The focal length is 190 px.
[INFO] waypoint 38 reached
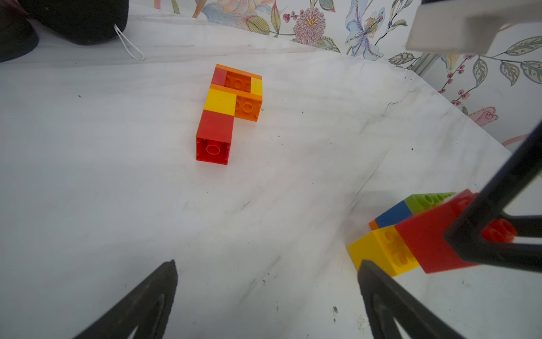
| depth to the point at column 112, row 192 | 0.153 metres. |
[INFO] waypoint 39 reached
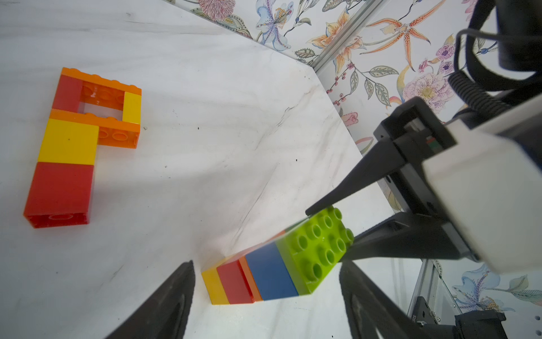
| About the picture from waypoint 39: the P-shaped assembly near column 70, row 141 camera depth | 0.159 metres. |
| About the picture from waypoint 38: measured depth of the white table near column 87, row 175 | 0.154 metres. |
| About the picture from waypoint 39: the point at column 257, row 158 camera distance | 0.331 metres. |
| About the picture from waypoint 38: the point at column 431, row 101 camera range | 0.508 metres. |
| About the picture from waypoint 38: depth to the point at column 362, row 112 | 0.362 metres. |
